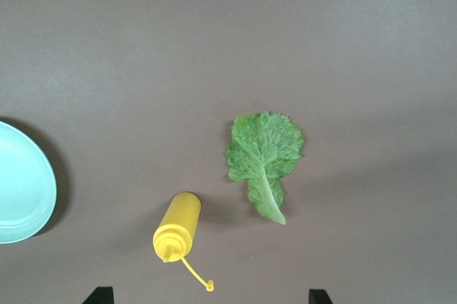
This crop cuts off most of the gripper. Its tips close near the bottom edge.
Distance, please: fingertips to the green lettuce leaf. Approx. 14 in
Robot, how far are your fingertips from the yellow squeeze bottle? Approx. 9 in
